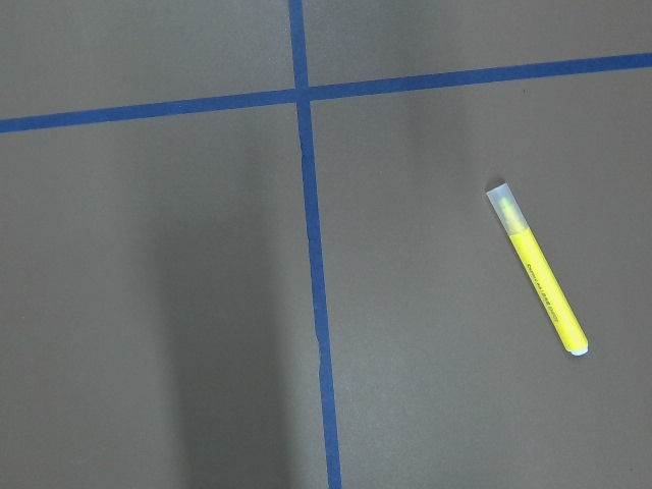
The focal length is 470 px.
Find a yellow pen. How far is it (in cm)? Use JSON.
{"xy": [546, 285], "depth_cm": 33.8}
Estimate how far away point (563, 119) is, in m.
0.341
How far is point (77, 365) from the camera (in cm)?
36.8
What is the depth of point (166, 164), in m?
0.358
